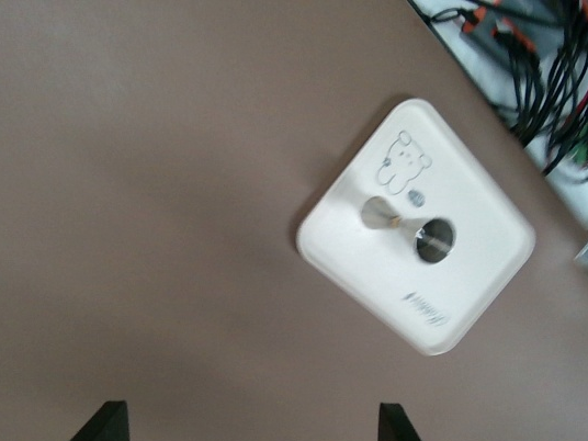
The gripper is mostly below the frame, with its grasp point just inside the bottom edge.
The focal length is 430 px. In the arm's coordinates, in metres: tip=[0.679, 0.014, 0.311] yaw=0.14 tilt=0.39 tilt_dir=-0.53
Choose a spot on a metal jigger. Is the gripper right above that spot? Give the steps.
Metal jigger: at (431, 236)
Where the gripper would land: (178, 237)
Offset right in the image ≈ 0.226 m
Offset up in the image ≈ 0.008 m
Image right, in the arm's axes = (cos(yaw), sin(yaw)) = (cos(0.14), sin(0.14)) = (0.990, 0.140)
Image up, in the arm's axes = (-sin(yaw), cos(yaw)) = (-0.140, 0.990)
Move = offset right × image right + offset up × image up = 0.226 × (0.990, 0.140) + 0.008 × (-0.140, 0.990) = (0.223, 0.040) m
Target = tip + move = (0.679, 0.014) + (0.223, 0.040) = (0.902, 0.054) m
Distance to move = √(0.223² + 0.040²) = 0.227 m
Lined up (within 0.02 m)? 0.227 ≥ 0.02, so no
